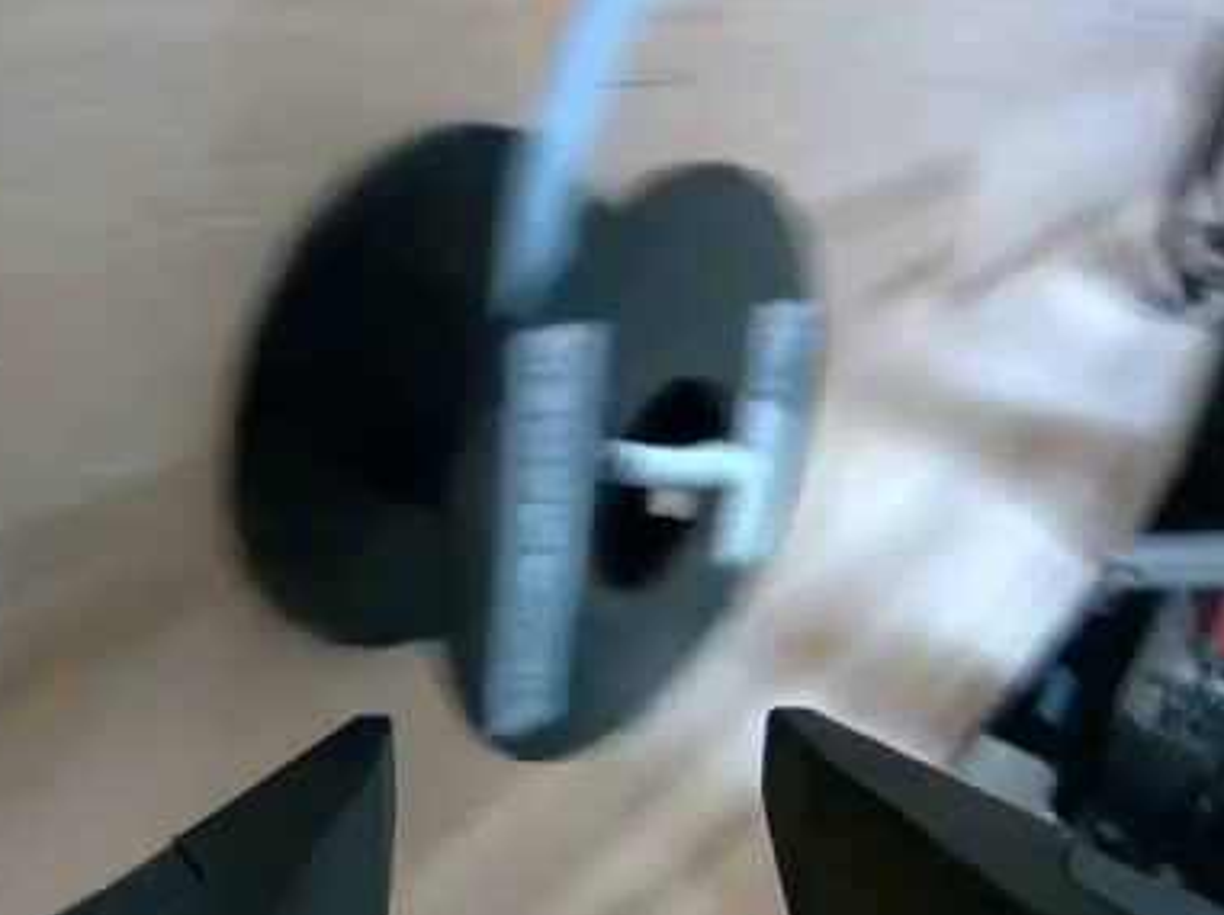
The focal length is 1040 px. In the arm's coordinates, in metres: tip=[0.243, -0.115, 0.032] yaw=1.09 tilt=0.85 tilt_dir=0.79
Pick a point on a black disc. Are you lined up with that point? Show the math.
Black disc: at (647, 595)
Going straight down, the gripper lands at: (520, 730)
Gap right in the image: about 0.025 m
Gap up in the image: about 0.005 m
Image right, in the arm's axes = (cos(yaw), sin(yaw)) = (cos(1.09), sin(1.09)) = (0.462, 0.887)
Image up, in the arm's axes = (-sin(yaw), cos(yaw)) = (-0.887, 0.462)
Move = gap right * image right + gap up * image up = 0.025 * (0.462, 0.887) + 0.005 * (-0.887, 0.462) = (0.007, 0.024) m
New position = tip + move = (0.243, -0.115) + (0.007, 0.024) = (0.250, -0.091) m
Distance to move = sqrt(0.007^2 + 0.024^2) = 0.025 m
Lined up (within 0.02 m)? 0.025 >= 0.02, so no
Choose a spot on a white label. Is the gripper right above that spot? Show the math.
White label: at (554, 361)
Going straight down, the gripper lands at: (520, 730)
Gap right in the image: about 0.008 m
Gap up in the image: about 0.039 m
Image right, in the arm's axes = (cos(yaw), sin(yaw)) = (cos(1.09), sin(1.09)) = (0.462, 0.887)
Image up, in the arm's axes = (-sin(yaw), cos(yaw)) = (-0.887, 0.462)
Move = gap right * image right + gap up * image up = 0.008 * (0.462, 0.887) + 0.039 * (-0.887, 0.462) = (-0.031, 0.025) m
New position = tip + move = (0.243, -0.115) + (-0.031, 0.025) = (0.212, -0.090) m
Distance to move = sqrt((-0.031)^2 + 0.025^2) = 0.040 m
Lined up (within 0.02 m)? 0.040 >= 0.02, so no
